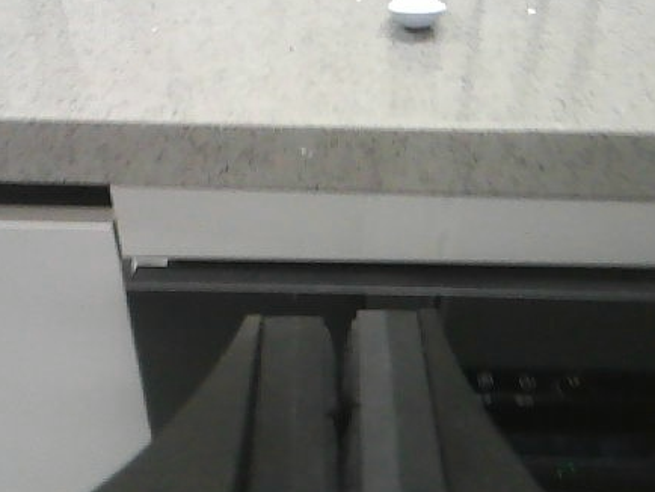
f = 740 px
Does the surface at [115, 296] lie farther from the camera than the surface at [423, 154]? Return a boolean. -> True
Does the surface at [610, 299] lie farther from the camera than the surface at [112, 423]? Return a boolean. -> False
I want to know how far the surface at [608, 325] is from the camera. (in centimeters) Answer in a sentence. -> That's 41.6 centimeters.
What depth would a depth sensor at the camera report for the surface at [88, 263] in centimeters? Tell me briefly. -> 41.2 centimeters from the camera.
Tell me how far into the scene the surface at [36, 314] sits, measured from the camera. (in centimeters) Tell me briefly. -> 43.5 centimeters.
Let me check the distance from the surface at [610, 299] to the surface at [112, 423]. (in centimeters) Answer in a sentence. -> My estimate is 30.7 centimeters.
